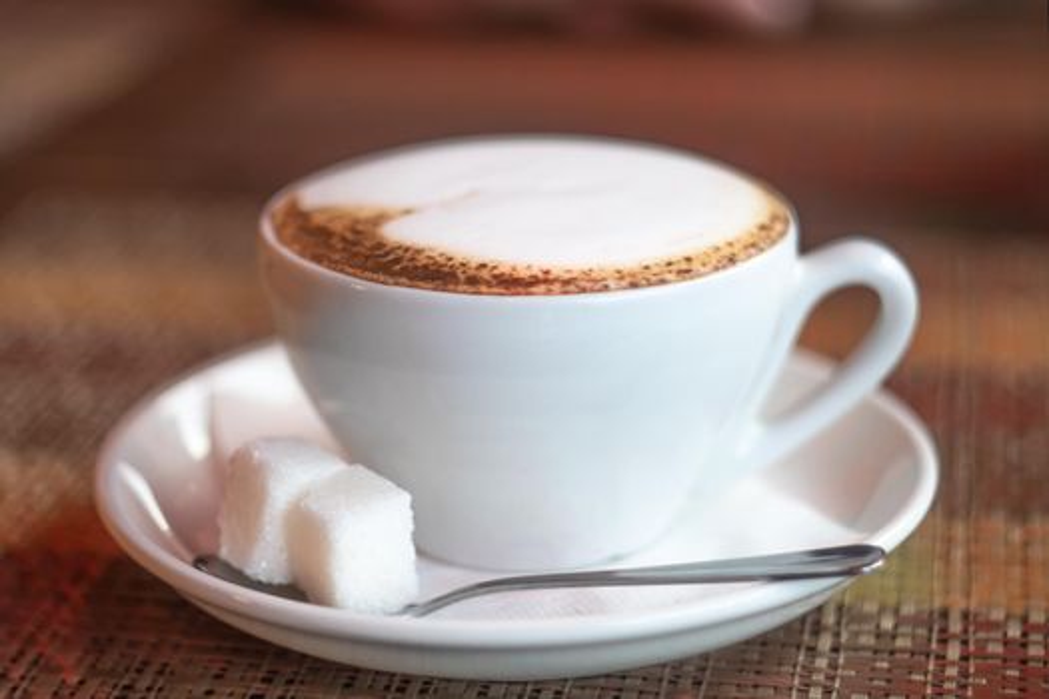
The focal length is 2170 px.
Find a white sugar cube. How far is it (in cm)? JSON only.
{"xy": [266, 502], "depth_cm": 38.8}
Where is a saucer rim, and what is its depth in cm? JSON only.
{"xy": [484, 628], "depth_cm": 35.7}
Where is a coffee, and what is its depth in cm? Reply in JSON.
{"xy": [530, 218], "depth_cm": 40.0}
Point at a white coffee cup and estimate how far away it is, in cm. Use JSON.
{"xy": [572, 392], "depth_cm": 38.8}
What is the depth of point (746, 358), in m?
0.407
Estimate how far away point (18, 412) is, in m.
0.501
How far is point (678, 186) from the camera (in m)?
0.418
